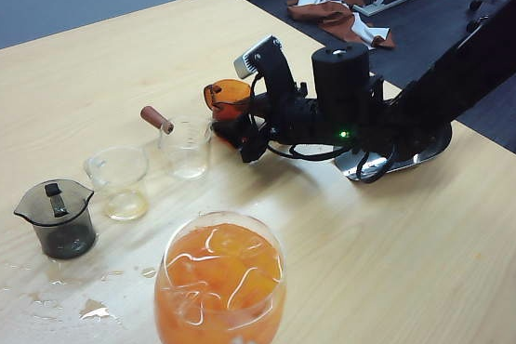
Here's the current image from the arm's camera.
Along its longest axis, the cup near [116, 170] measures 81 mm.
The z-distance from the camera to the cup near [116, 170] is 480 mm.
